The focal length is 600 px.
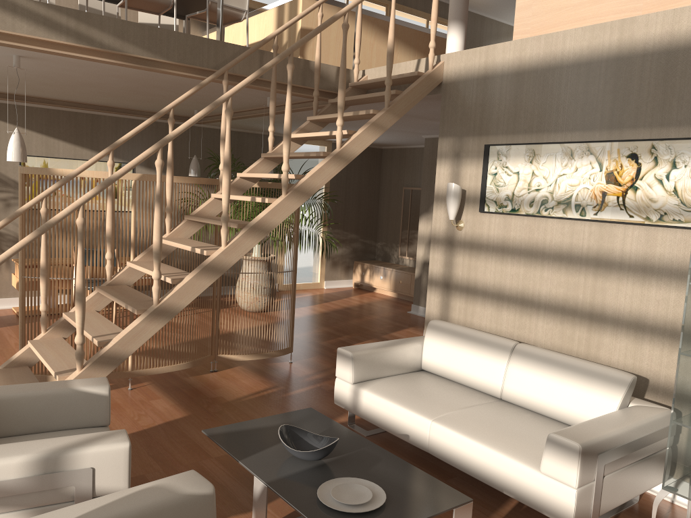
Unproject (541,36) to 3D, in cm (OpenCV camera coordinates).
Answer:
(129, -147, 395)

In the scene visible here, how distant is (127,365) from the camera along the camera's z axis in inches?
204

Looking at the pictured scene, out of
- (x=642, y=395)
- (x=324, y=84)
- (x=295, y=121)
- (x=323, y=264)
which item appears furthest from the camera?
(x=323, y=264)

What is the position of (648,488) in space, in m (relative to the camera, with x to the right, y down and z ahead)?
(1.53, 1.16, 3.02)

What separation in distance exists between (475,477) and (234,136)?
6614 millimetres

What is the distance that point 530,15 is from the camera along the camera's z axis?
167 inches

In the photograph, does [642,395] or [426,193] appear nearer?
[642,395]

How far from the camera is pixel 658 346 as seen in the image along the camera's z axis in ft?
11.1

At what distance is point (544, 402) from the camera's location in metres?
3.40

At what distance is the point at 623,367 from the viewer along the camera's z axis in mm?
3555

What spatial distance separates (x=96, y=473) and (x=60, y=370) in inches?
50.4

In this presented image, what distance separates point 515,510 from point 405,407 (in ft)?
2.58

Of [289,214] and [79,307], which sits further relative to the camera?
[289,214]

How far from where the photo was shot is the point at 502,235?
166 inches

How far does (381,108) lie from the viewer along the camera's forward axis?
18.5 feet

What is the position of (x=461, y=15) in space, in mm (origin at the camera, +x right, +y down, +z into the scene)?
(1197, -2524, 6192)

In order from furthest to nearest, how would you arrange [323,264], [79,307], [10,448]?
[323,264], [79,307], [10,448]

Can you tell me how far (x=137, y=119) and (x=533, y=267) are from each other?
5.70m

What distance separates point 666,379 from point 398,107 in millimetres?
2510

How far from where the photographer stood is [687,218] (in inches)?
127

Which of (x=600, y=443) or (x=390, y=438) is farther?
(x=390, y=438)

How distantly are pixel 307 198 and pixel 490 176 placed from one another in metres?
1.33

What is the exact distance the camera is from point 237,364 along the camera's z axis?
5379mm
